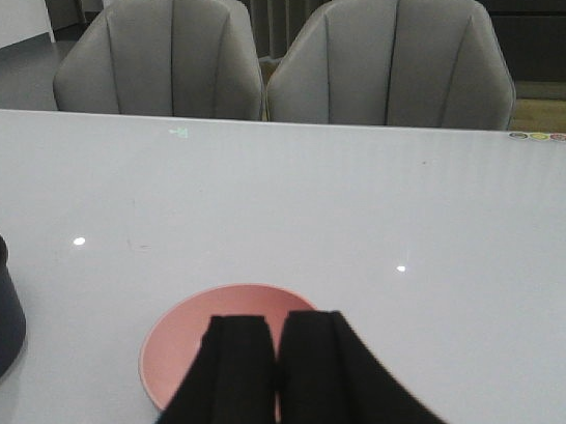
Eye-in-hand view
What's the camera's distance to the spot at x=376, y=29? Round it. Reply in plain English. The depth at the spot at x=376, y=29 is 108 centimeters.
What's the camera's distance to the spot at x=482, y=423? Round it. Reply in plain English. The depth at the spot at x=482, y=423 is 37 centimeters.
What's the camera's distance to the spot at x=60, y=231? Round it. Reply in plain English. The depth at the spot at x=60, y=231 is 60 centimeters.
